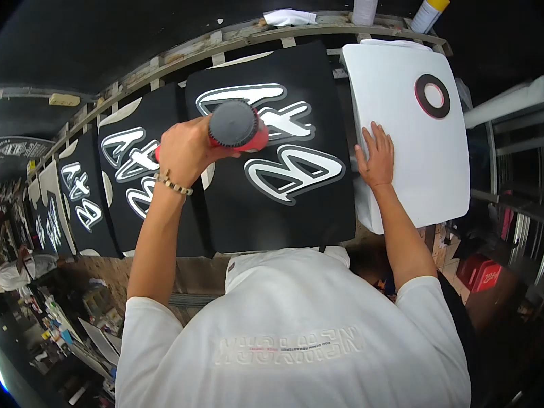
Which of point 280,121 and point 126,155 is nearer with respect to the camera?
point 280,121

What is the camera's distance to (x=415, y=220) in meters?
0.508

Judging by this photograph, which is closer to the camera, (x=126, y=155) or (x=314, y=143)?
(x=314, y=143)

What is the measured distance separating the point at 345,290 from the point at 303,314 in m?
0.090

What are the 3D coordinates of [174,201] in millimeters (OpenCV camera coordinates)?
(-146, -3, 290)

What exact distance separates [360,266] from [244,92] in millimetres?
952

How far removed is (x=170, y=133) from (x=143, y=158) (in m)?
0.400

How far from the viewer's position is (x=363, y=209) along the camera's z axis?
0.588 m

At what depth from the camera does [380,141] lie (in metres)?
0.458

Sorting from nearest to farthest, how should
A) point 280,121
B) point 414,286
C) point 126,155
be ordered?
point 414,286
point 280,121
point 126,155

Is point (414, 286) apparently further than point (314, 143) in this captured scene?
No

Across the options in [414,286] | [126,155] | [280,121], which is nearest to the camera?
[414,286]

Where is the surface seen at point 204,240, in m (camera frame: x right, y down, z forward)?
(-0.207, 0.114, 0.614)

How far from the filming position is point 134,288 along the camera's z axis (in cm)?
28.8

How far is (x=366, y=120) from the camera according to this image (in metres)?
0.479

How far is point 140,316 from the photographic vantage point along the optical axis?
0.238 meters

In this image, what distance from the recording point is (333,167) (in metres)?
0.521

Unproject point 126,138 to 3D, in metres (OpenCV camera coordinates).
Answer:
(-0.505, -0.230, 0.574)

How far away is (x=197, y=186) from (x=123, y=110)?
424 mm

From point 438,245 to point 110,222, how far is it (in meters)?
2.104

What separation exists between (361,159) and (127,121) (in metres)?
0.754

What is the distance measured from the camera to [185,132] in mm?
272

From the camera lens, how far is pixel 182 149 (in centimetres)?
27.7
